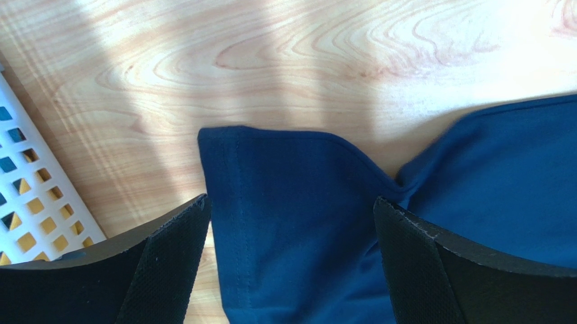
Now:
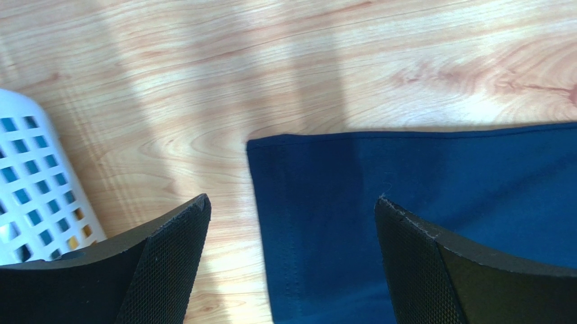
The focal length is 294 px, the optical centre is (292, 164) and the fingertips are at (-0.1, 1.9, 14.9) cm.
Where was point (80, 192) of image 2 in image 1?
[37, 137]
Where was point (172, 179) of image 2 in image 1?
[138, 115]
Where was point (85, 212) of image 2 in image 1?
[45, 159]
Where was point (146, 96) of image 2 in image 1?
[93, 11]
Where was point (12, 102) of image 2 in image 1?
out of view
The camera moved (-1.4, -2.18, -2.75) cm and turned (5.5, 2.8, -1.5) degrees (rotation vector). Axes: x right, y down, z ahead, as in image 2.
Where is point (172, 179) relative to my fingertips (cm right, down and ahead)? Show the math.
Same point in image 1: (138, 115)
Lens distortion: small
Corrected for the turn = (138, 115) rotated by (-5.5, -2.8, 1.5) degrees = (122, 138)
Parallax in x = 122 - 172 = -50 px
Pixels from centre = 122 - 292 = -170 px
Depth = (focal length × move right - pixels from centre × move ahead) / parallax = (294 × (-1.4) - (-170) × (-2.75)) / (-50) = (-411.6 - 467.5) / (-50) = -879.1 / (-50) = 17.6 cm
Right of the camera = (x - centre x) × depth / focal length = (172 - 292) × 17.6 / 294 = -7.2 cm
Down from the camera = (y - centre y) × depth / focal length = (179 - 164) × 17.6 / 294 = 0.9 cm
Offset = (right, down, depth) - fingertips = (-7.2, 0.9, 17.6) - (-0.1, 1.9, 14.9) = (-7.1, -1.0, 2.7) cm
If I closed now, would that point be between the fingertips? no
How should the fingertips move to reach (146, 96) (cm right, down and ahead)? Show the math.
Same point in image 1: (93, 11)
Lens distortion: small
Corrected for the turn = (93, 11) rotated by (-5.5, -2.8, 1.5) degrees = (85, 36)
Parallax in x = 85 - 146 = -61 px
Pixels from centre = 85 - 292 = -207 px
Depth = (focal length × move right - pixels from centre × move ahead) / parallax = (294 × (-1.4) - (-207) × (-2.75)) / (-61) = (-411.6 - 569.25) / (-61) = -980.85 / (-61) = 16.1 cm
Right of the camera = (x - centre x) × depth / focal length = (146 - 292) × 16.1 / 294 = -8.0 cm
Down from the camera = (y - centre y) × depth / focal length = (96 - 164) × 16.1 / 294 = -3.7 cm
Offset = (right, down, depth) - fingertips = (-8.0, -3.7, 16.1) - (-0.1, 1.9, 14.9) = (-7.9, -5.6, 1.2) cm
If I closed now, would that point be between the fingertips? no
